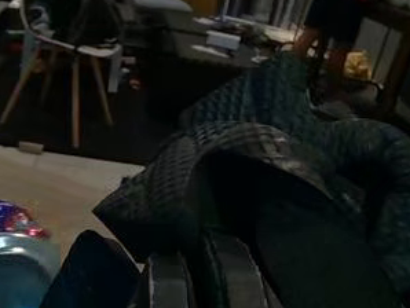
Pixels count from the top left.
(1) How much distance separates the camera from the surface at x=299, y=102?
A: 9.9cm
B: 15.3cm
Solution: B: 15.3cm
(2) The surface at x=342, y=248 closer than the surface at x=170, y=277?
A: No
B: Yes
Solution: A: No
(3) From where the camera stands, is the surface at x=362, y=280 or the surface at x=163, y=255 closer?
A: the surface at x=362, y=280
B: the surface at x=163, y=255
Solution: B: the surface at x=163, y=255
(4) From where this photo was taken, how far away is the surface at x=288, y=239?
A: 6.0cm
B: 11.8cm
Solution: B: 11.8cm
